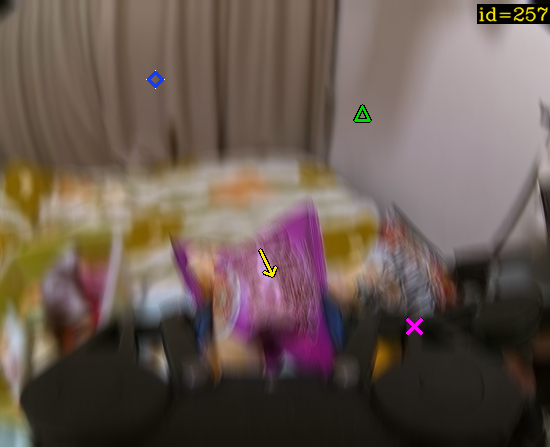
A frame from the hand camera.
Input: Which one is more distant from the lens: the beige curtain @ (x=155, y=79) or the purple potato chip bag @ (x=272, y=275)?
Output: beige curtain
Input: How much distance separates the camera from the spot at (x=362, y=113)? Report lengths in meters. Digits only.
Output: 1.094
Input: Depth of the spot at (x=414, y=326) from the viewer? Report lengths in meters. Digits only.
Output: 0.080
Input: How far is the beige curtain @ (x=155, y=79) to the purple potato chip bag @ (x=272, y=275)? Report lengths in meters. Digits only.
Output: 1.304
